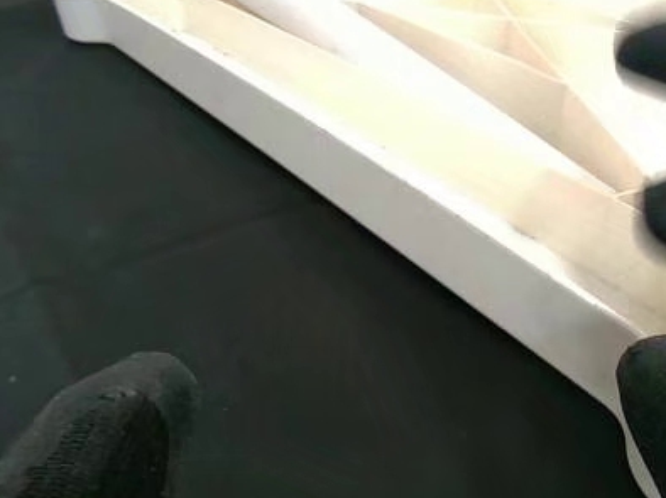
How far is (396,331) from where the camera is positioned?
245 millimetres

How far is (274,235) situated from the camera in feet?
0.965

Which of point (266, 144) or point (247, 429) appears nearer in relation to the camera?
point (247, 429)

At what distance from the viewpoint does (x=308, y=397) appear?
0.745 feet

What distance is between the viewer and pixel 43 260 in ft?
0.969

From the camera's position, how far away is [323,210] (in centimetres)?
30.6

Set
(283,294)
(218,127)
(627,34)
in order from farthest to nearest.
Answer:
1. (218,127)
2. (283,294)
3. (627,34)

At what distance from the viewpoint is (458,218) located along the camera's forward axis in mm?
234

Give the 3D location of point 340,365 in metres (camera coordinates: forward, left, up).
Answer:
(0.236, -0.003, -0.041)

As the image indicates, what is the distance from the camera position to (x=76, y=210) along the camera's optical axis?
1.060ft

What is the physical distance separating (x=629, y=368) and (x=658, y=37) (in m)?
0.126

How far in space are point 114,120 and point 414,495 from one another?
0.930ft

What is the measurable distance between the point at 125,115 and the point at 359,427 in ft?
0.831

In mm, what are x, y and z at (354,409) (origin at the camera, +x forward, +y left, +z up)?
(221, -7, -53)

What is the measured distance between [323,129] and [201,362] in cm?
10.8

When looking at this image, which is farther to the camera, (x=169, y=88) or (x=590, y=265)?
(x=169, y=88)

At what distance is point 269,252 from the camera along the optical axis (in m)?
0.287

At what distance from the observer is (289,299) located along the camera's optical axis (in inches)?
10.42

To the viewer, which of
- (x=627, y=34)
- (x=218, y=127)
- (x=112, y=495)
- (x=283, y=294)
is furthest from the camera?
(x=218, y=127)

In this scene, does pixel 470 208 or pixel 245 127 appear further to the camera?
pixel 245 127

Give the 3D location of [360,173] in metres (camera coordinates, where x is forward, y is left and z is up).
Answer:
(0.274, -0.011, 0.030)

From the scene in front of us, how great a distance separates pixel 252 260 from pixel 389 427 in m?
0.101
